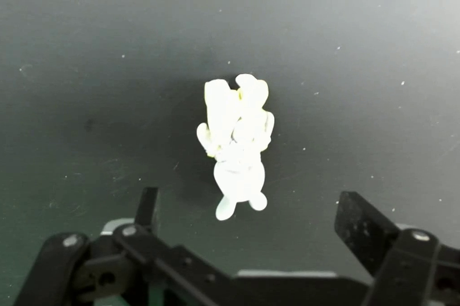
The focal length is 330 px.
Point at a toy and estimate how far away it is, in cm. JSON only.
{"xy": [233, 136], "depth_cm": 20.1}
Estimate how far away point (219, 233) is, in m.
0.269
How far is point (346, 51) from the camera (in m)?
0.204
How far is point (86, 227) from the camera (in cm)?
26.6
